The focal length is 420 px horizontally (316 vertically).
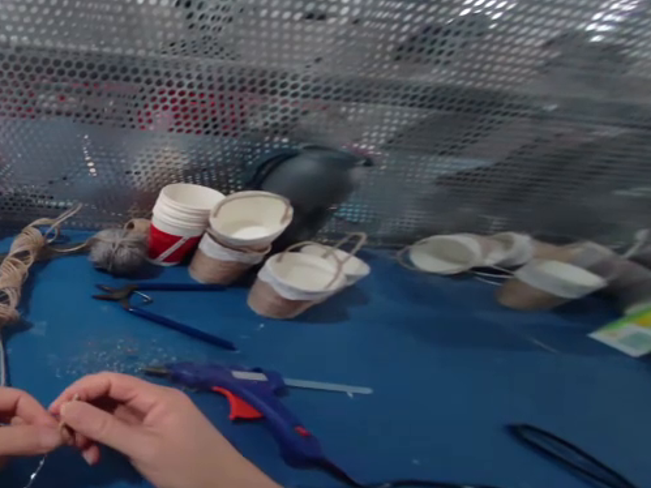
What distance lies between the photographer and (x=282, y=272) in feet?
1.744

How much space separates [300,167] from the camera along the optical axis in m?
0.547

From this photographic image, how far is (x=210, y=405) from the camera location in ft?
1.191

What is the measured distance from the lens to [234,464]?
219 mm

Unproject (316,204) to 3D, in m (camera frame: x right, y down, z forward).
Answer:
(-0.003, -0.059, 0.570)

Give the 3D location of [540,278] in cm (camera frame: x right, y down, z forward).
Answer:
(22.3, 6.2, 76.7)

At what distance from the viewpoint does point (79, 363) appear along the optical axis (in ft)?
1.077

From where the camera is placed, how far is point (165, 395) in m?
0.228

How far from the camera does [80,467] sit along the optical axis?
24.2 centimetres

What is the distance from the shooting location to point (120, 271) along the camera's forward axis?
0.467m

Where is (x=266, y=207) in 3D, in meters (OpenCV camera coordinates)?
(-0.049, -0.060, 0.560)

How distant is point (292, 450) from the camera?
34.2cm
